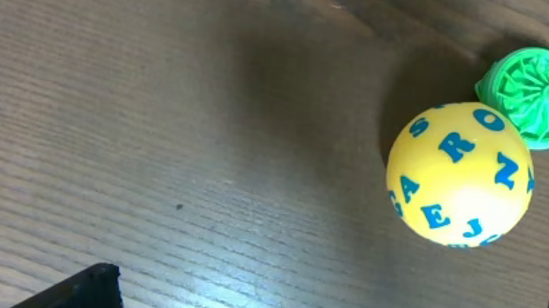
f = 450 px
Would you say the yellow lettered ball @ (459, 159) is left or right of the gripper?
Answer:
right
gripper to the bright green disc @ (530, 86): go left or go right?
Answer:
right
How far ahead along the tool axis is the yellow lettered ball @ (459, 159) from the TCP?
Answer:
87 mm
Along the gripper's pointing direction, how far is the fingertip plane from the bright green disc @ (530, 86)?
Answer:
136 mm
